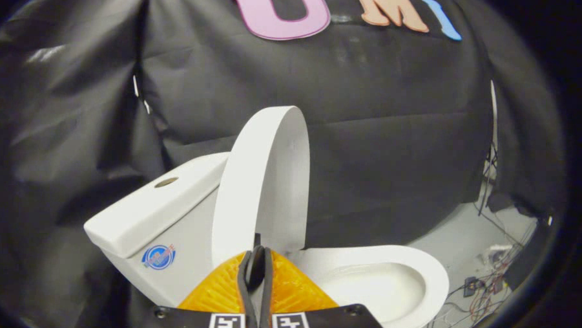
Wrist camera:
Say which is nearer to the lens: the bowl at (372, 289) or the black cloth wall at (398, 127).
The bowl.
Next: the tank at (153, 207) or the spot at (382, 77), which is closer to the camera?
The tank at (153, 207).
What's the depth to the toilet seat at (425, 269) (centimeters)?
31.1 centimeters.
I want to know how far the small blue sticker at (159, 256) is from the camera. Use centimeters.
20.0 centimeters.
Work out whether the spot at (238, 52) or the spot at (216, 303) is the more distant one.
The spot at (238, 52).
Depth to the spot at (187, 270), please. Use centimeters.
23.7 centimeters.
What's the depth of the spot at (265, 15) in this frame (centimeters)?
49.1 centimeters.
